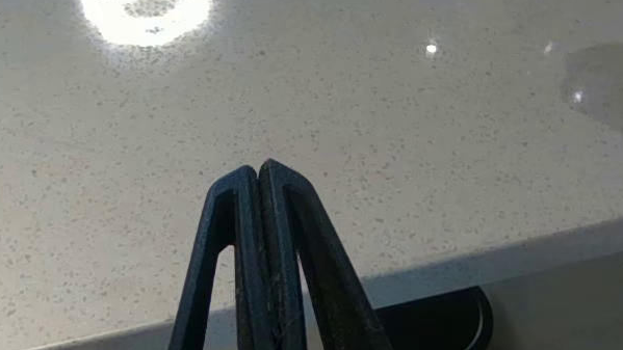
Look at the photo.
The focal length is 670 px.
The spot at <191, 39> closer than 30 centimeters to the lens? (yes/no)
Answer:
no
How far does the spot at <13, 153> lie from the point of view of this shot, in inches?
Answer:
17.0 inches
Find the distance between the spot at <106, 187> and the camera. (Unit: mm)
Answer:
409 millimeters
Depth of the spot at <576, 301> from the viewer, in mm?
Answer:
770 millimeters
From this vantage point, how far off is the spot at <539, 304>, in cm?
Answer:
83.8 centimeters
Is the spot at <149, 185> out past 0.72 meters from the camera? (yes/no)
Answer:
no
